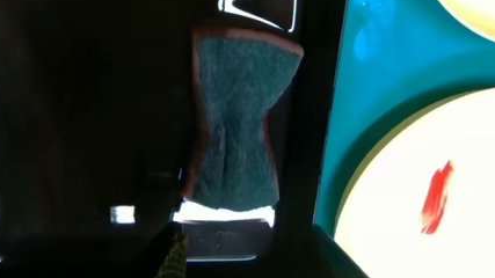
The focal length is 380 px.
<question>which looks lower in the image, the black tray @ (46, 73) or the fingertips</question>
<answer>the fingertips</answer>
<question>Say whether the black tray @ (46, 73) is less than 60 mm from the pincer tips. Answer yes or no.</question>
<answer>no</answer>
